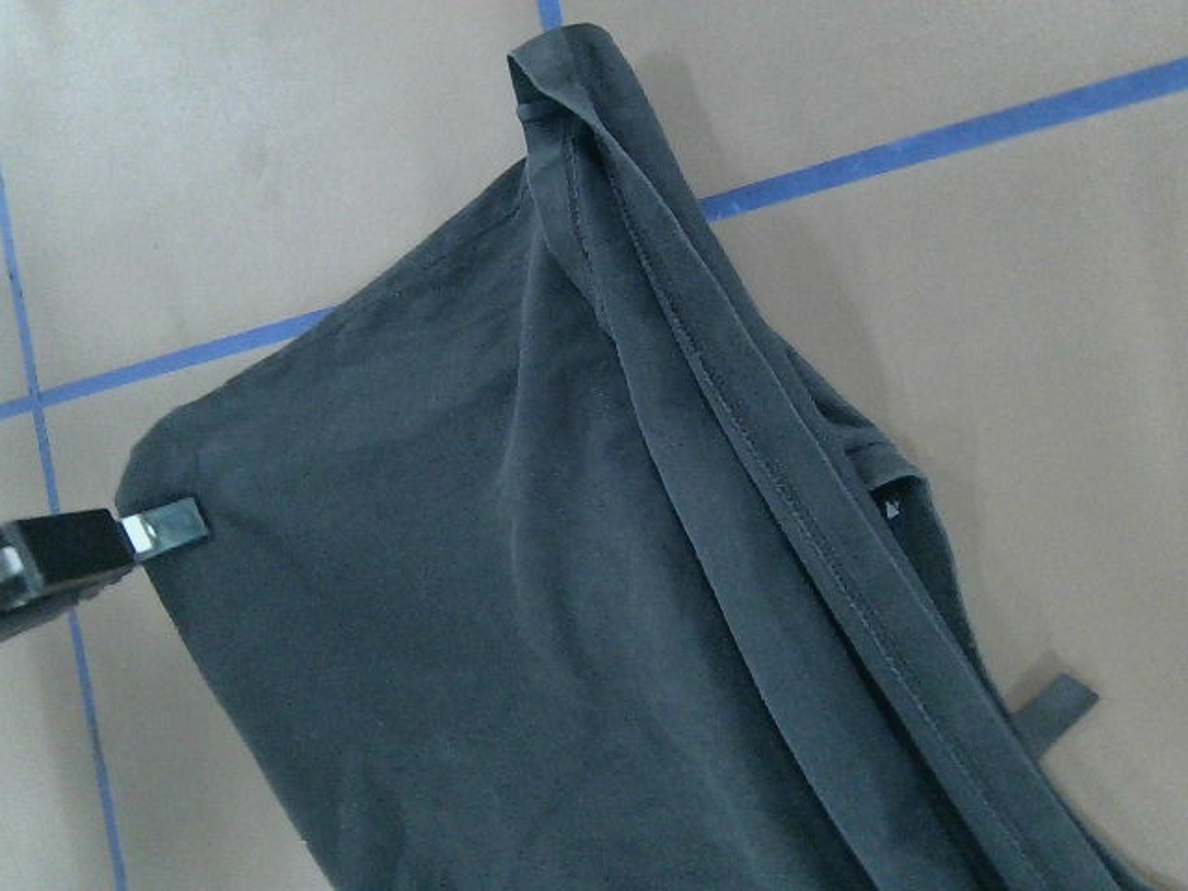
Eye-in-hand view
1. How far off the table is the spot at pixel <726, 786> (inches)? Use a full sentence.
Relative to the table, the height of the spot at pixel <726, 786> is 1.1in.
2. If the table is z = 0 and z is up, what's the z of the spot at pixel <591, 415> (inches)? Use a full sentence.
Relative to the table, the height of the spot at pixel <591, 415> is 0.8in.
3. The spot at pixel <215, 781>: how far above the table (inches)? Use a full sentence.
Relative to the table, the height of the spot at pixel <215, 781> is 0.0in.
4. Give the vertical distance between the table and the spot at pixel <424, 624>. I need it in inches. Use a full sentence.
Measured up from the table, the spot at pixel <424, 624> is at 0.6in.
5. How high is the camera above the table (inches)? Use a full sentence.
The lens's height over the table is 13.1in.
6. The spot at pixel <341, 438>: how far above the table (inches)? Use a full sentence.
Measured up from the table, the spot at pixel <341, 438> is at 0.6in.
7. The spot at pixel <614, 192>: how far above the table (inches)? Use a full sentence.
Relative to the table, the height of the spot at pixel <614, 192> is 1.1in.
